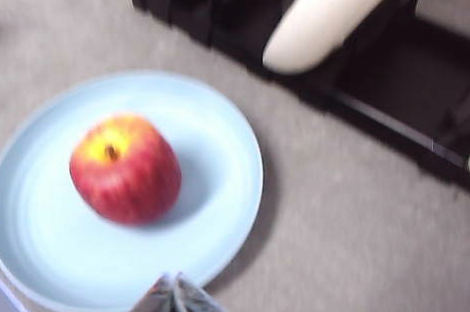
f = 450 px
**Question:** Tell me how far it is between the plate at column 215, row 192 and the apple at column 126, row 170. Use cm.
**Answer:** 8.2 cm

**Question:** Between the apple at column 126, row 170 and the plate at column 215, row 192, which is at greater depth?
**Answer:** The plate

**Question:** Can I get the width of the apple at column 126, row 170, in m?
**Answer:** 0.064 m

